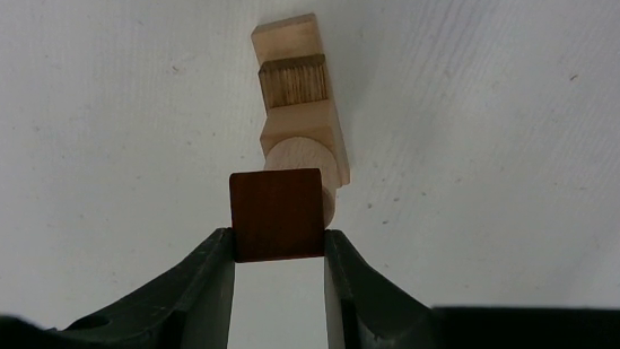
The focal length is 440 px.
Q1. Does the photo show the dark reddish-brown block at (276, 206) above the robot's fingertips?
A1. yes

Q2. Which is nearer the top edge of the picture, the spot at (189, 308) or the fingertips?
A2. the fingertips

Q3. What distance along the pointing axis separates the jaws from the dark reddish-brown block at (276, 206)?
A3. 0.013 meters

